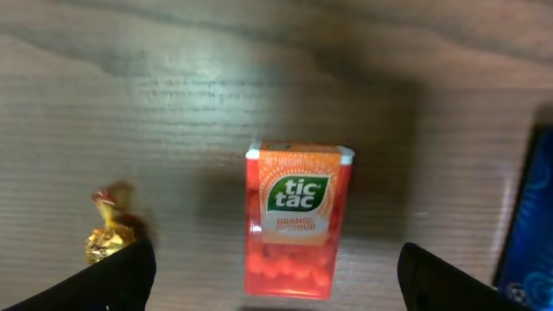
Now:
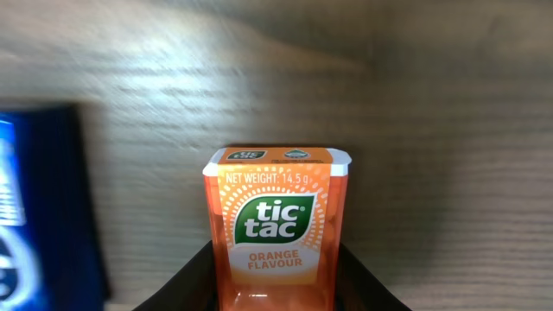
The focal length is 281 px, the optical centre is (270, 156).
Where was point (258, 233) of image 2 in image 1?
moved
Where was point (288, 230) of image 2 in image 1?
moved
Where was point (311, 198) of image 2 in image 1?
moved
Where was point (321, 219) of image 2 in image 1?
moved
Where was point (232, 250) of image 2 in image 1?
moved
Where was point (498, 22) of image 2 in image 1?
out of view
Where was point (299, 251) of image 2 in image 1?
moved
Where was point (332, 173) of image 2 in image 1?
moved
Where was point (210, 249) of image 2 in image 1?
on the gripper
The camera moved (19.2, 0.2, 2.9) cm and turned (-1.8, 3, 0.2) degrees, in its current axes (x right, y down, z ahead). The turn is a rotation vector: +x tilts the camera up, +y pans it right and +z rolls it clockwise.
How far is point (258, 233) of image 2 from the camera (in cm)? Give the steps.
Same point in image 1: it moved, so can't triangulate
Depth by eye ≈ 7.3 cm
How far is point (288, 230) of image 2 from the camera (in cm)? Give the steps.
Same point in image 1: it moved, so can't triangulate
Depth by eye ≈ 7.3 cm
